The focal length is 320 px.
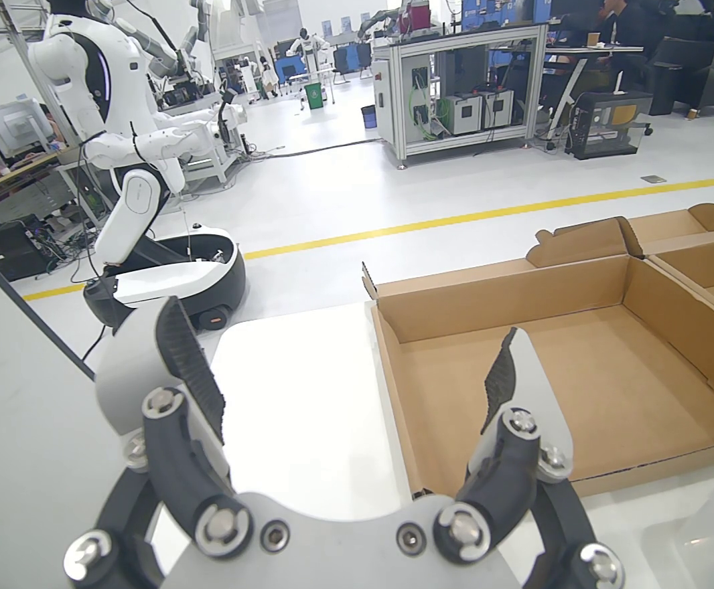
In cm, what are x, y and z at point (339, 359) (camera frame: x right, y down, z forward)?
(-2.3, 8.4, 40.9)

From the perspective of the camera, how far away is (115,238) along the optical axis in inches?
51.88

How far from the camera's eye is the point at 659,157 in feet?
7.93

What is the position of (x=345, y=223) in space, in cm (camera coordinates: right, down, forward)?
(-7.6, -48.1, 222.3)

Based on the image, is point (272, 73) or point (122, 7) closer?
point (122, 7)

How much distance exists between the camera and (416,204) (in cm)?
230.3

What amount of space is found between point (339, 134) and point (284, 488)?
14.097ft

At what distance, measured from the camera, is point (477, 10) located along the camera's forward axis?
2.90 metres

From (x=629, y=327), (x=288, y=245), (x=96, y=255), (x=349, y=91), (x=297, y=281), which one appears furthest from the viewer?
(x=349, y=91)

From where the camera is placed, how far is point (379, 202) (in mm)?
2406

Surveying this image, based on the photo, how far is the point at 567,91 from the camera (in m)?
2.59

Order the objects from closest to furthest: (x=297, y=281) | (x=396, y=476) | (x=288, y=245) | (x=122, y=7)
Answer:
(x=396, y=476), (x=297, y=281), (x=288, y=245), (x=122, y=7)

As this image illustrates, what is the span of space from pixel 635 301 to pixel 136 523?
1.643 ft

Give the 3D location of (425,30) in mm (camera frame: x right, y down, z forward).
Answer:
(543, -2089, 2581)

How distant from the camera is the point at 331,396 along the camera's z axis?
0.37 m

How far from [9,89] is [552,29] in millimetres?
5601

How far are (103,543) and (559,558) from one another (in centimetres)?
9.6

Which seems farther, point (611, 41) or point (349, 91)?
point (349, 91)

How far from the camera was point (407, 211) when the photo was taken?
2246 mm

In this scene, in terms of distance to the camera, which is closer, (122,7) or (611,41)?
(611,41)

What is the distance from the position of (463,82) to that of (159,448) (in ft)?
12.17

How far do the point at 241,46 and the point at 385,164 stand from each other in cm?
420.1

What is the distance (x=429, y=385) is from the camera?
35.1 centimetres
